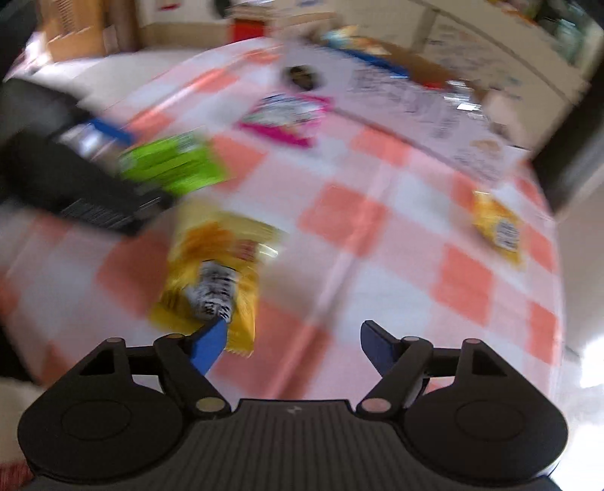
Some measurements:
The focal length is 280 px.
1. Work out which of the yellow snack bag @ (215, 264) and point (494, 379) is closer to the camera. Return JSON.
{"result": "point (494, 379)"}
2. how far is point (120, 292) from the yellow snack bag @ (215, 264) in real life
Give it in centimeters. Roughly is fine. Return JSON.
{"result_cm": 7}
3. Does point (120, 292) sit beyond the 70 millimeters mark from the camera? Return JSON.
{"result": true}
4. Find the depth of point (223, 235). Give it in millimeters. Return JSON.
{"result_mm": 164}
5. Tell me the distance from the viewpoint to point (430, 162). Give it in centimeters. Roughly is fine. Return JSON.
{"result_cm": 26}
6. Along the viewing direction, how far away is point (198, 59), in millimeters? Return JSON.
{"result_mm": 317}
